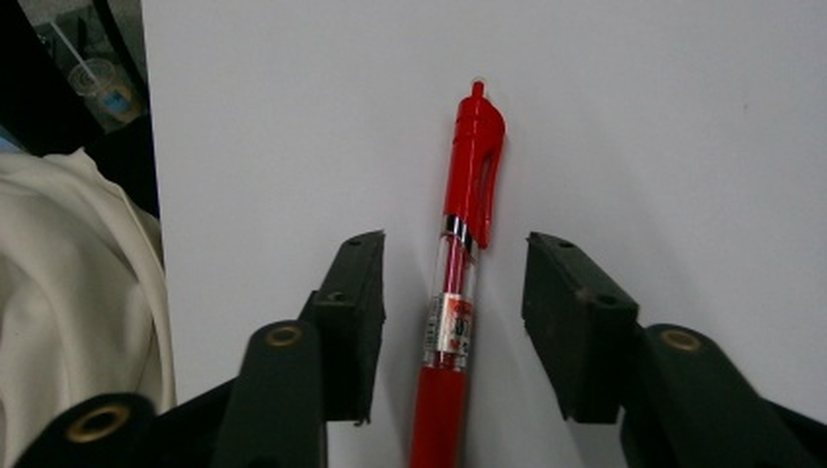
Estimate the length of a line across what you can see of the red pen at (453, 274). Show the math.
Real size ≈ 1.1 cm
Edges: (435, 272), (474, 278)
Size in the image = √((474 - 435)² + (278 - 272)²) = 39 px
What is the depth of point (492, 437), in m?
0.110
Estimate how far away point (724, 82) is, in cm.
14.7
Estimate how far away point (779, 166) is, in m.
0.134
